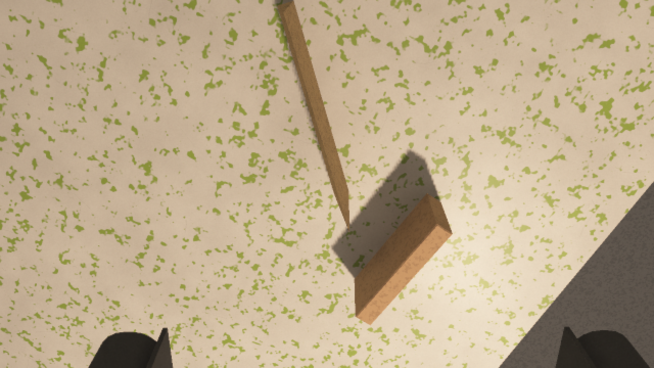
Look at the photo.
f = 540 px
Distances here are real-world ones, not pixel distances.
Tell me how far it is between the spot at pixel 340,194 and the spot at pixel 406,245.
approx. 6.7 cm

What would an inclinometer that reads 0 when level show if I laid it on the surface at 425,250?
approx. 0°

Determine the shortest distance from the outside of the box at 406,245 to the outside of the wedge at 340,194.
approx. 4.7 cm

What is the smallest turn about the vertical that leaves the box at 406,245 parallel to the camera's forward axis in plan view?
approx. 30°

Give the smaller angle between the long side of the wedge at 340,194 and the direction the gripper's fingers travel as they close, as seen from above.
approx. 74°

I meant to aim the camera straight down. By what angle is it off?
approx. 24°

